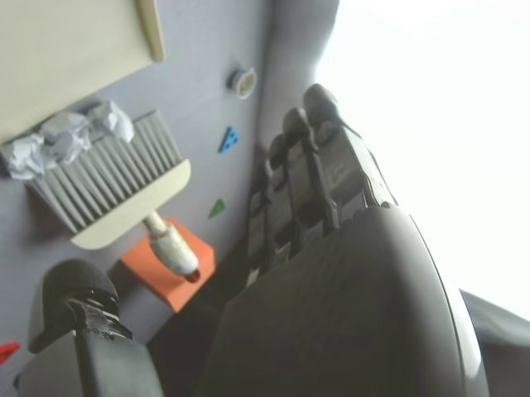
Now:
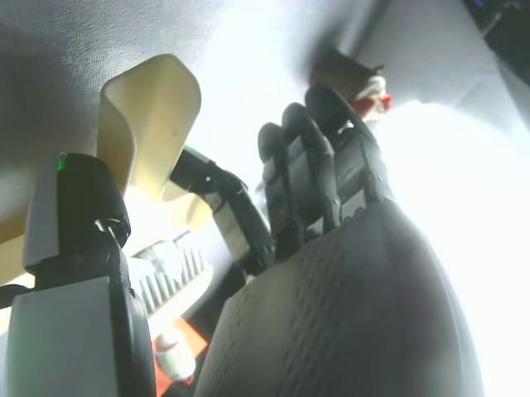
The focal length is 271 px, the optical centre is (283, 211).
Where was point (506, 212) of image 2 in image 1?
[496, 23]
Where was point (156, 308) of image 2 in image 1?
[133, 191]
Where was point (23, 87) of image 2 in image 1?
out of view
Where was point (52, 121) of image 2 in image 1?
out of view
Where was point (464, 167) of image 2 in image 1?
out of view
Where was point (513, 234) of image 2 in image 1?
[512, 52]
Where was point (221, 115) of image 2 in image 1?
out of view
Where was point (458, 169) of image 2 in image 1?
out of view
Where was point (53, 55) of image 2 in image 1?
out of view
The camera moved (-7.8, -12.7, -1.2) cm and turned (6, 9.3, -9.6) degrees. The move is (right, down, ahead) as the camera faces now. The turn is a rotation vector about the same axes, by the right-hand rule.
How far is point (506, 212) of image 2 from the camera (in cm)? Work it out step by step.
In image 1: (496, 23)
Lens distortion: too large to triangulate
Depth by eye ≈ 32.9 cm
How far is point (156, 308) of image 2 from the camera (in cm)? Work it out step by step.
In image 1: (133, 191)
Lens distortion: small
Corrected for the turn = (133, 191) rotated by (-6, -9.3, 9.6) degrees = (75, 187)
Parallax in y = 187 - 308 = -121 px
Pixels from centre = 187 - 211 = -24 px
Depth = (focal length × move down - pixels from centre × move ahead) / parallax = (271 × (-12.7) - (-24) × (-1.2)) / (-121) = (-3441.7 - 28.8) / (-121) = -3470.5 / (-121) = 28.7 cm
